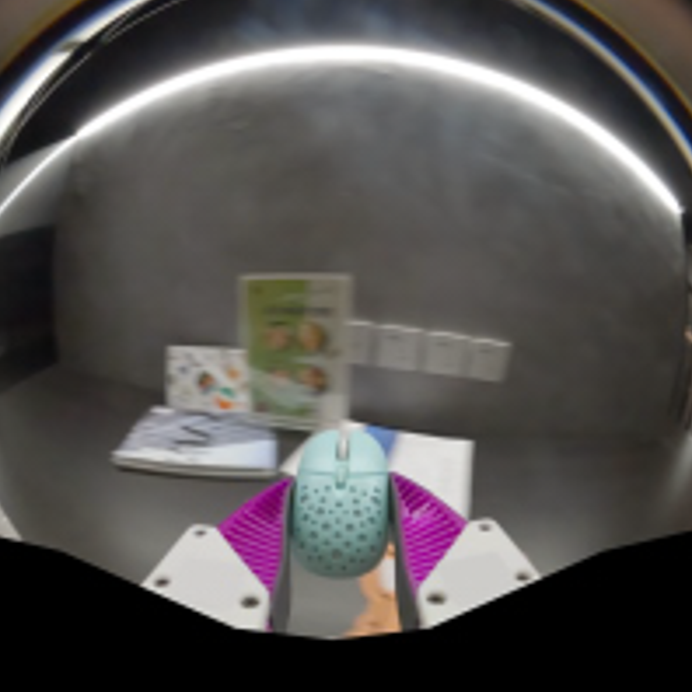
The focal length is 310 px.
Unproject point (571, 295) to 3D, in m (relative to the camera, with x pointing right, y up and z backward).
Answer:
(0.538, 0.129, -0.571)

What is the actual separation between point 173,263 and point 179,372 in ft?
0.883

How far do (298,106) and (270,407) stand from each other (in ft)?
2.293

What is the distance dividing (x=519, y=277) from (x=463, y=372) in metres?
0.247

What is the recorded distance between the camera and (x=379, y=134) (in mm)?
545

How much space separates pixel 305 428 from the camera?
2.024ft

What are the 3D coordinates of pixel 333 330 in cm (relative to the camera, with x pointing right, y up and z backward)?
(-2.2, 3.0, -56.6)

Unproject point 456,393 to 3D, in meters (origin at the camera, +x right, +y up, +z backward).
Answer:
(0.247, -0.103, -0.649)

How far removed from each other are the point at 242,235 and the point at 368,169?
309 mm

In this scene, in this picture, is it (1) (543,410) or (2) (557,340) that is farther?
(1) (543,410)

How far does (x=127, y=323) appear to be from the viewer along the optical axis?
69.6 centimetres

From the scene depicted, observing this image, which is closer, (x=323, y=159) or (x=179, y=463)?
(x=179, y=463)

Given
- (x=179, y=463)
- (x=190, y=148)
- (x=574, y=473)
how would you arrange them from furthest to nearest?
(x=190, y=148), (x=574, y=473), (x=179, y=463)

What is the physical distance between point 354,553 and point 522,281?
2.143 feet

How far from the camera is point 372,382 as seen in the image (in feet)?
2.177

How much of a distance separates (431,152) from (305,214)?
1.021 ft

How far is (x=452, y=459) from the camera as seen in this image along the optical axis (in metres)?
0.521

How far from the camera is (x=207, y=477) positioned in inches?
17.42

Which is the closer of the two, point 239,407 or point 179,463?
point 179,463

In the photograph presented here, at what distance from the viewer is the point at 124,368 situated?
2.392ft

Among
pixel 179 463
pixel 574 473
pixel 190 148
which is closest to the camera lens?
pixel 179 463

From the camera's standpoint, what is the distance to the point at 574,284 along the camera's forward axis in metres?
0.564

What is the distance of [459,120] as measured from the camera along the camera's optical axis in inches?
20.24
